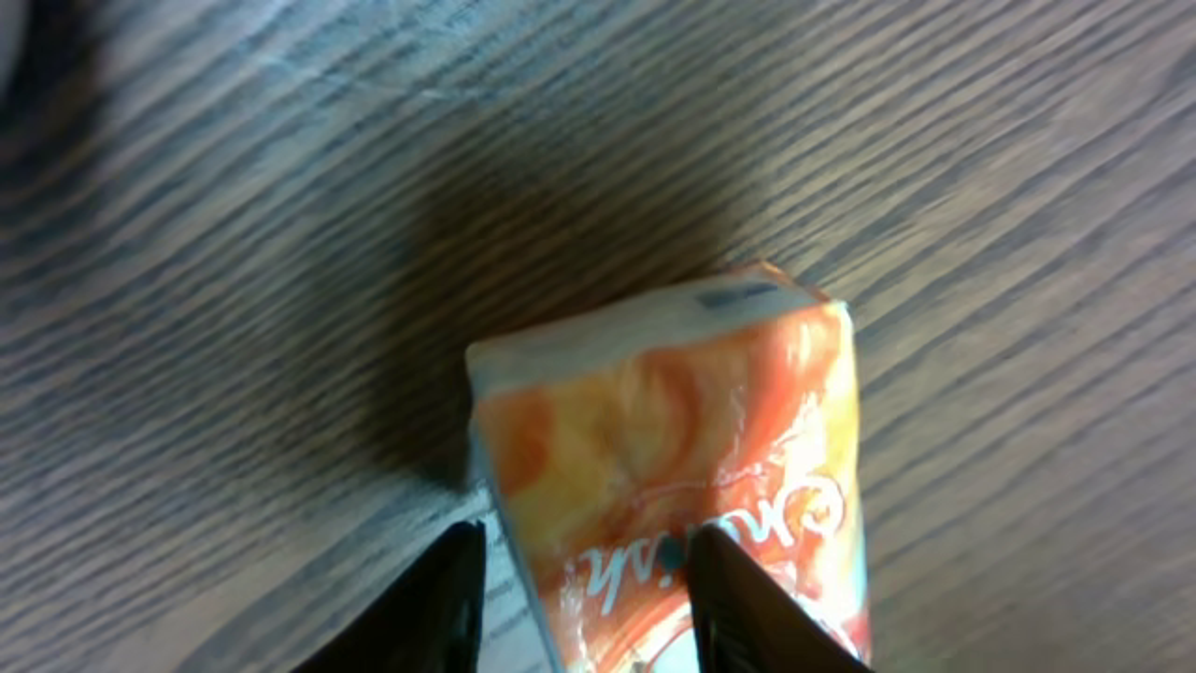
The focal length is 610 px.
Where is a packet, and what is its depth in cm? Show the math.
Location: (666, 414)
Edges: (491, 481), (855, 461)
Span in pixels = √((855 - 491)² + (481 - 461)²) = 365 px
Real span ≈ 5.3 cm
Depth = focal length × real span / span in pixels = 610 × 5.3 / 365 = 8.9 cm
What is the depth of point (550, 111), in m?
0.089
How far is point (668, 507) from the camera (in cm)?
8.4
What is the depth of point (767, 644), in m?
0.060
